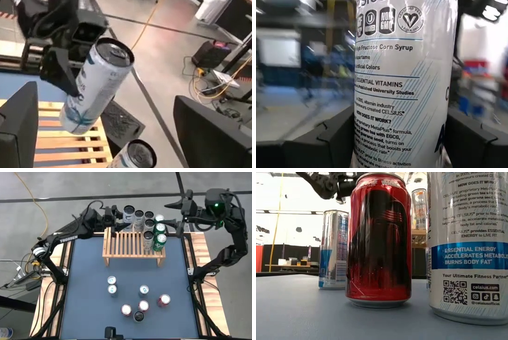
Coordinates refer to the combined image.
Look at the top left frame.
Q: width of the white can at (97, 82)?
A: 58 millimetres.
